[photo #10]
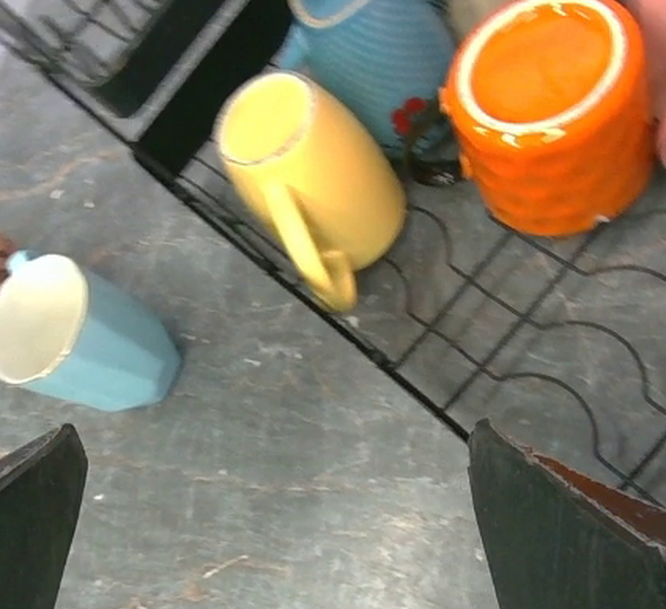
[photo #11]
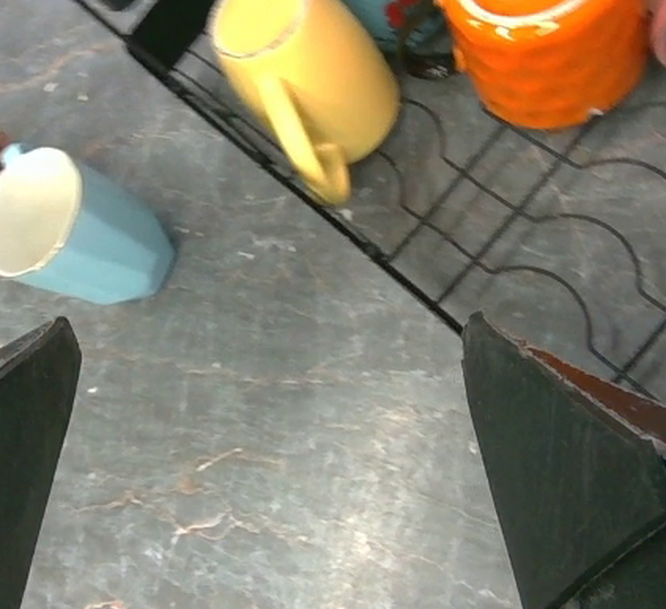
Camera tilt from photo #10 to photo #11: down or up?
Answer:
Down.
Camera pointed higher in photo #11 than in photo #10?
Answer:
No.
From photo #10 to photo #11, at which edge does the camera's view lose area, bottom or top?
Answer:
Top.
